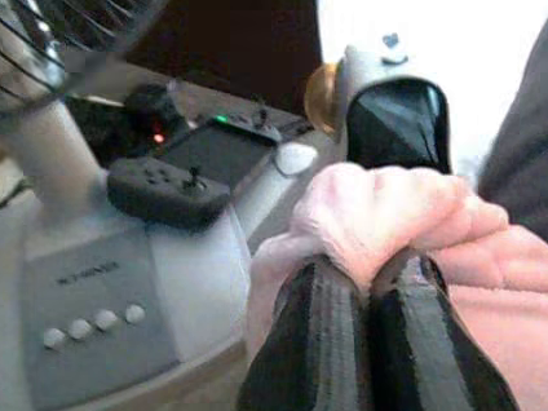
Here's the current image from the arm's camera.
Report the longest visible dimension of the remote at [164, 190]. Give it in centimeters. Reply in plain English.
The span of the remote at [164, 190] along its longest direction is 9.4 centimeters.

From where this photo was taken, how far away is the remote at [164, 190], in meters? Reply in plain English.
From the viewpoint of this photo, the remote at [164, 190] is 0.408 meters away.

